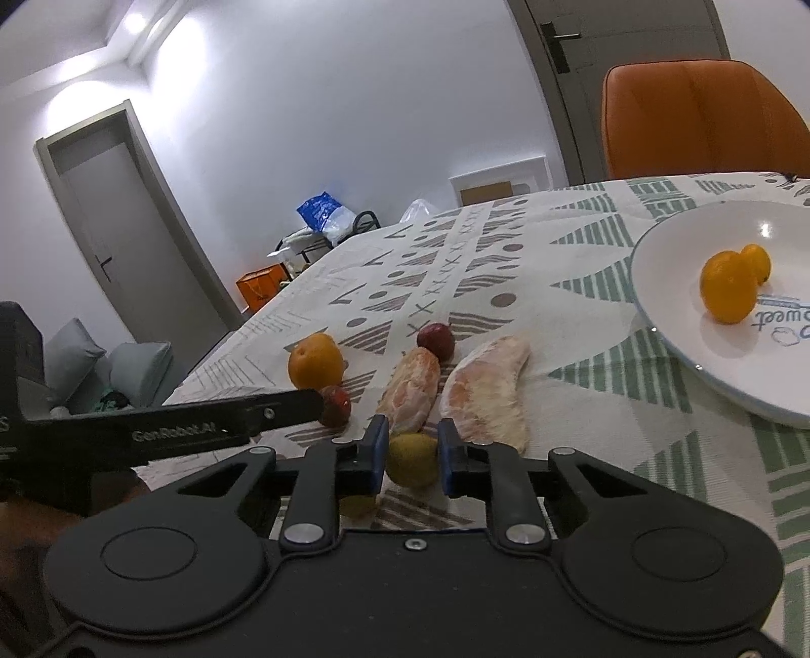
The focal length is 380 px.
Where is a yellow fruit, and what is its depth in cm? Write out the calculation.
Position in the image: (316, 359)
Endpoints: (288, 369), (342, 355)
Size in pixels = √((342 - 288)² + (369 - 355)²) = 56 px
Actual size ≈ 4.0 cm
Depth = focal length × actual size / size in pixels = 380 × 4.0 / 56 = 27.1 cm
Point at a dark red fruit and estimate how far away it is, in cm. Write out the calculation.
Position in the image: (434, 336)
Endpoints: (423, 328), (453, 350)
Size in pixels = √((453 - 423)² + (350 - 328)²) = 37 px
Actual size ≈ 2.4 cm
Depth = focal length × actual size / size in pixels = 380 × 2.4 / 37 = 24.6 cm
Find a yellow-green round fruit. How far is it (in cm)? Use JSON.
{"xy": [411, 464], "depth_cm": 12.4}
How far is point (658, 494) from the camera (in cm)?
6.0
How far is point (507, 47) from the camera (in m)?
1.187
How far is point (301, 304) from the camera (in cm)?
43.4
